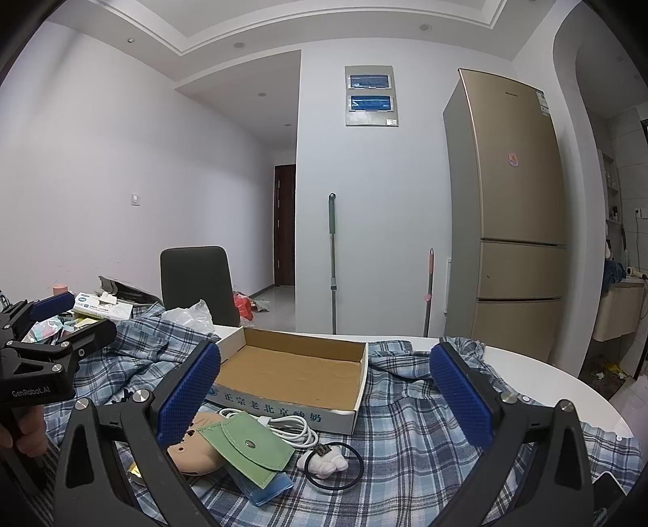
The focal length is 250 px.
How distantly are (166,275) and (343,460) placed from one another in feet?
3.760

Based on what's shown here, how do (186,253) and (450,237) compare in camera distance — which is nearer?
(186,253)

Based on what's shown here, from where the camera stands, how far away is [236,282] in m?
3.147

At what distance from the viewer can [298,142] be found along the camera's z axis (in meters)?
1.439

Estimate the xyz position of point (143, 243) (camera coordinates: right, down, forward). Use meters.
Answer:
(-1.434, -0.218, 1.604)

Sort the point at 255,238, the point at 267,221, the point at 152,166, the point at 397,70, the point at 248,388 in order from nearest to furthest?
1. the point at 248,388
2. the point at 397,70
3. the point at 152,166
4. the point at 255,238
5. the point at 267,221

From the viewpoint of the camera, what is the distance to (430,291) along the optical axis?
3.599ft

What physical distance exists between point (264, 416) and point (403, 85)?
5.895 feet

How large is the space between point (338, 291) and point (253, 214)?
2.513 m

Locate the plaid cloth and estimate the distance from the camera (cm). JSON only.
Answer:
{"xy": [425, 438], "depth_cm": 21.8}

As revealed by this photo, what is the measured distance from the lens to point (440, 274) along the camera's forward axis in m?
1.366

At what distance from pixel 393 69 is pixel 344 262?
4.501ft

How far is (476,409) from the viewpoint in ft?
0.205

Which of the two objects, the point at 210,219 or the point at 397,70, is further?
the point at 210,219

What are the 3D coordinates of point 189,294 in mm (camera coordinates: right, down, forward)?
(-640, 114, 1075)

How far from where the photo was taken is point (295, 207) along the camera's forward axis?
1.497 metres

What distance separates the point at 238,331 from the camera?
0.439 meters

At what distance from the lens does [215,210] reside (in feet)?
8.542
